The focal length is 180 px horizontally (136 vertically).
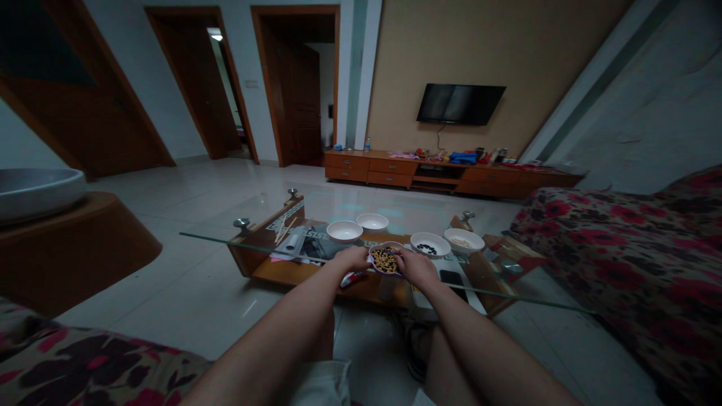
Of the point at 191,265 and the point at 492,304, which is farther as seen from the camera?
the point at 191,265

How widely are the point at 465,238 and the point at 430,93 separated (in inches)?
158.44

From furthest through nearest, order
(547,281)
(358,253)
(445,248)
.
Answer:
(547,281), (445,248), (358,253)

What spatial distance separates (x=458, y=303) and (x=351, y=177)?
5.789 feet

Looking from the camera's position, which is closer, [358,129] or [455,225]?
[455,225]

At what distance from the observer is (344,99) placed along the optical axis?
180.0 cm

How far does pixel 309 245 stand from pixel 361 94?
192.9 centimetres

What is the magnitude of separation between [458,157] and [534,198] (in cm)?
88.9

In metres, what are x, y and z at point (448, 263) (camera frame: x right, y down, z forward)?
(0.390, 0.369, 0.737)

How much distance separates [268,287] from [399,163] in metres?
1.675

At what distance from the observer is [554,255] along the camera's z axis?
35.99 inches

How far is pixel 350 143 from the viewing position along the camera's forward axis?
6.904ft

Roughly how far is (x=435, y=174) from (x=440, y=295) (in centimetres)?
180.9

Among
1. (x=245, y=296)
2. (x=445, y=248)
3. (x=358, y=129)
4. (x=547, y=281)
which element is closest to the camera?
(x=445, y=248)

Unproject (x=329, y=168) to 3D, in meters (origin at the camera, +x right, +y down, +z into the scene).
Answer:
(-0.288, -0.432, 1.951)

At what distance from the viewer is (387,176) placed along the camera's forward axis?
1939mm

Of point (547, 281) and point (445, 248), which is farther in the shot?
point (547, 281)

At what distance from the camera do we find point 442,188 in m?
1.933

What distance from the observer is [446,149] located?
1.922m

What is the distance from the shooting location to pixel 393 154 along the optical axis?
193.8 centimetres

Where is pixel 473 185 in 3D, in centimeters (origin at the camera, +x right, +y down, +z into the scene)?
(123.0, -17.3, 183.6)

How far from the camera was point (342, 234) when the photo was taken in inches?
22.03

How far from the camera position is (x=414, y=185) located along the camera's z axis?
209.4 centimetres
